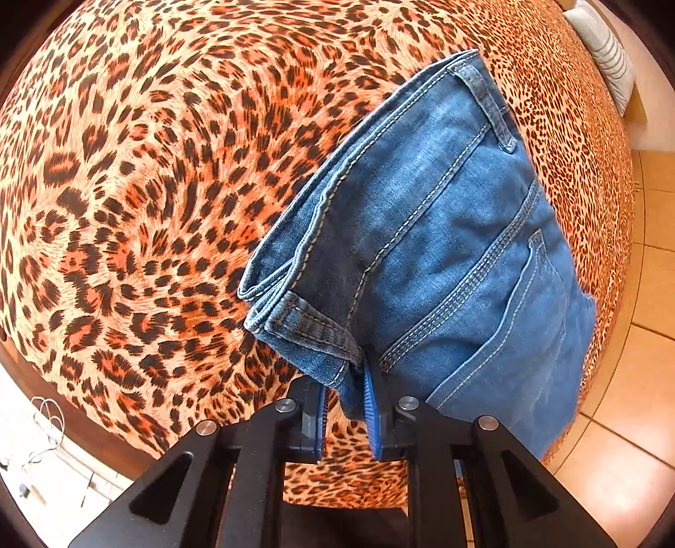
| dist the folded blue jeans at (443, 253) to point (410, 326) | 0.038 metres. |
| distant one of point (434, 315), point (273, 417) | Point (434, 315). |
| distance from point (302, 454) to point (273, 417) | 0.014 metres. |
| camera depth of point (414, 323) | 0.119 metres. |
